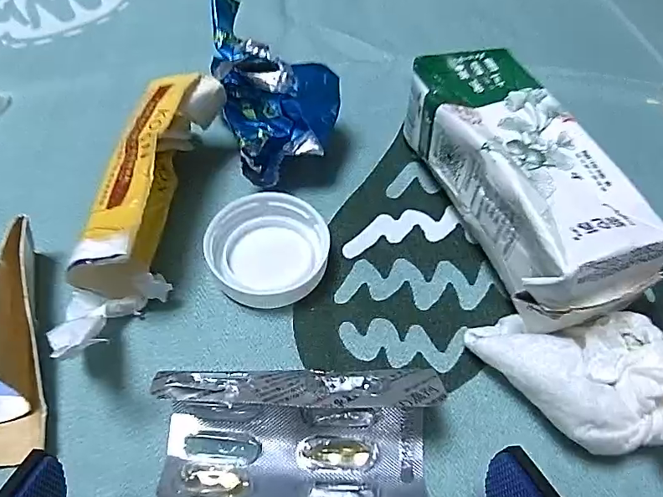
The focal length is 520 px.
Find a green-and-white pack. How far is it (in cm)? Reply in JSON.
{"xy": [527, 181], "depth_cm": 13.4}
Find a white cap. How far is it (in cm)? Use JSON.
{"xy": [268, 253], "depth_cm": 17.2}
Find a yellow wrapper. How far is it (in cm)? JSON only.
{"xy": [134, 181], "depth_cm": 15.1}
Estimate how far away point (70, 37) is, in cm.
26.1
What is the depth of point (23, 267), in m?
0.157
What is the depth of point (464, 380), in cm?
15.1
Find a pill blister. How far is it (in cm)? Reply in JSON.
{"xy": [293, 449], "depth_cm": 14.2}
